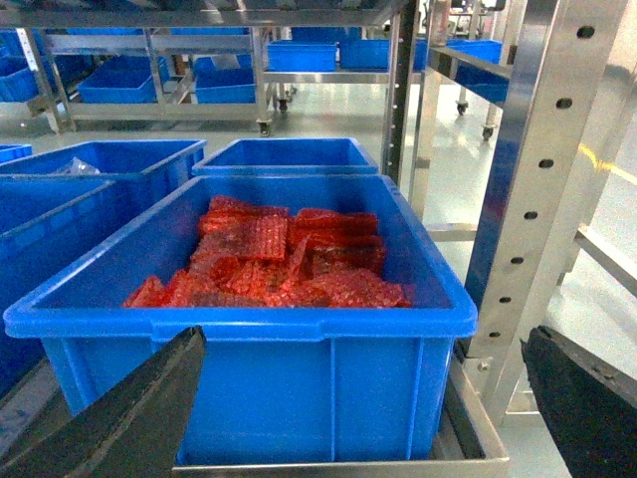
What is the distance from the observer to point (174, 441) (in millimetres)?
85

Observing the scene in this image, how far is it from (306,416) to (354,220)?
0.37 meters

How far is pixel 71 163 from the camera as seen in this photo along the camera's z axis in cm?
94.6

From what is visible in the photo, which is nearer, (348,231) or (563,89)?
(563,89)

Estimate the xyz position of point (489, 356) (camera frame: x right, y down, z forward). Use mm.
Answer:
(187, 126, 456)

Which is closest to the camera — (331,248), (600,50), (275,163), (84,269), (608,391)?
(608,391)

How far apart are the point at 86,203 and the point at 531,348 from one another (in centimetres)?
66.7

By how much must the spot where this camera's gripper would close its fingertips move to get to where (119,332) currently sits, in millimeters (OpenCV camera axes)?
(-154, 38, 179)

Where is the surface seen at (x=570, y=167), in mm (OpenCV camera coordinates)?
(213, -69, 345)

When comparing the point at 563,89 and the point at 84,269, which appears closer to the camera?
the point at 563,89

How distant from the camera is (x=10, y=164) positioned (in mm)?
848

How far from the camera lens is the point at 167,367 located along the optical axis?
0.08 m

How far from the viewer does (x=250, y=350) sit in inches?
11.55

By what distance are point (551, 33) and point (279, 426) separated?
373 mm

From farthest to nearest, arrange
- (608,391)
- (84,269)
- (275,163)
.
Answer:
(275,163) > (84,269) > (608,391)

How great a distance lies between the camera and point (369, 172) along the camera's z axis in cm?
75.6

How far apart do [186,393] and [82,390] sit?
284mm

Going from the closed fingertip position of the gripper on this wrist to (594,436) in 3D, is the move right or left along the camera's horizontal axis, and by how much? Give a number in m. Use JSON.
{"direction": "right", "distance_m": 0.044}

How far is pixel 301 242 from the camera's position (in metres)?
0.60

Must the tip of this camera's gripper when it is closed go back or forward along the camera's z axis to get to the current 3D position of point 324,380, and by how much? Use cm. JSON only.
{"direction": "forward", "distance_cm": 20.7}

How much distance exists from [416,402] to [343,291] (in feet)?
0.51

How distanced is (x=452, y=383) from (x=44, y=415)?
431 millimetres

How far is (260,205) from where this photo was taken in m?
0.73

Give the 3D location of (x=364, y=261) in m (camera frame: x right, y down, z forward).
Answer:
(0.061, 0.023, 0.628)

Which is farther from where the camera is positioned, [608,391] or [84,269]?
[84,269]

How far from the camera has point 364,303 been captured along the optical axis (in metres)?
0.43

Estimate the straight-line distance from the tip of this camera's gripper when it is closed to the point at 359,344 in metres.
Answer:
0.20
